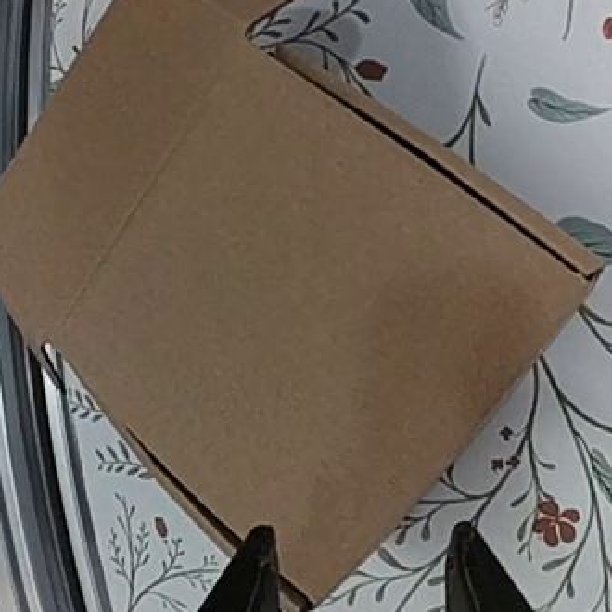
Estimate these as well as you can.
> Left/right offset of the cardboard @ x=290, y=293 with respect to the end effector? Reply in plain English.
Looks like 16 millimeters left.
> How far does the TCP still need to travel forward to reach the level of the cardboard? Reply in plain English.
Around 65 millimeters forward.
